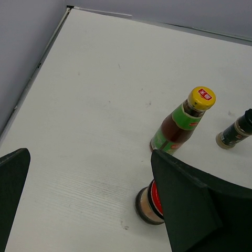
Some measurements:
Could you estimate how far the green label at (181, 123) is from the fingertips of the gripper? [inches] Answer in a sentence.
It measures 8 in.
